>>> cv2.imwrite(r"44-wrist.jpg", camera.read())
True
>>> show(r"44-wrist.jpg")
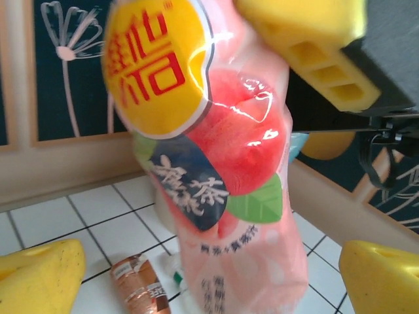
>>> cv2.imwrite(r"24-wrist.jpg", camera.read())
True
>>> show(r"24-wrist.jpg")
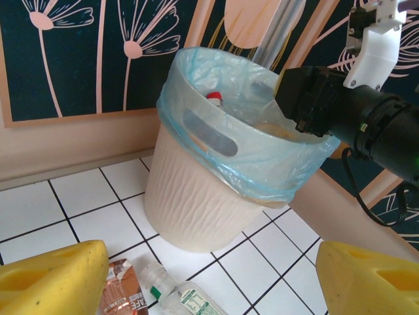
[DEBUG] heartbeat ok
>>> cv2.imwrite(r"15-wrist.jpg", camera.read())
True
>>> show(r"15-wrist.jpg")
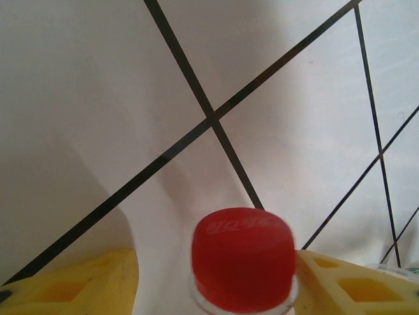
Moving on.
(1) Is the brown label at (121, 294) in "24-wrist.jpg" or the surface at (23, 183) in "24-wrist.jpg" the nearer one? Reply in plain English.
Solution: Should be the brown label at (121, 294) in "24-wrist.jpg".
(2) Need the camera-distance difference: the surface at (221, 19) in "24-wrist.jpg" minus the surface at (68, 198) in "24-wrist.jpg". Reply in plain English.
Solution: Roughly 7.4 cm farther from the camera.
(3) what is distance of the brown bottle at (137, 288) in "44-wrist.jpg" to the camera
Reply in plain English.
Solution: It's 35.9 cm away.
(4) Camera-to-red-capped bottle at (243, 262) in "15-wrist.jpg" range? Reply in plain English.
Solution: That's 7.0 cm.
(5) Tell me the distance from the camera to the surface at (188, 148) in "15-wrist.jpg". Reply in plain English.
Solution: Depth: 10.2 cm.
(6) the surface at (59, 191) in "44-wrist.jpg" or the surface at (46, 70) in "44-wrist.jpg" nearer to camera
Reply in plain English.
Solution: That would be the surface at (46, 70) in "44-wrist.jpg".
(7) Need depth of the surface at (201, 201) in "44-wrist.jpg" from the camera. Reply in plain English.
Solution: Its depth is about 9.6 cm.
